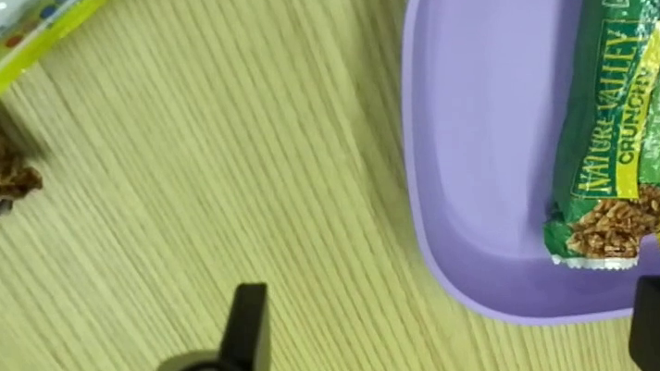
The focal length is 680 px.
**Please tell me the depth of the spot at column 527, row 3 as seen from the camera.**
Looks like 0.254 meters.

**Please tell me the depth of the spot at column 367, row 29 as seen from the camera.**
Looks like 0.252 meters.

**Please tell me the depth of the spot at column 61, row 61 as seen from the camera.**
Looks like 0.245 meters.

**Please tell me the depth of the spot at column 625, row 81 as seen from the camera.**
Looks like 0.244 meters.

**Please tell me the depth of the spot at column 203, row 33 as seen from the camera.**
Looks like 0.246 meters.

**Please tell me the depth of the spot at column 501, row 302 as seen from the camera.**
Looks like 0.276 meters.

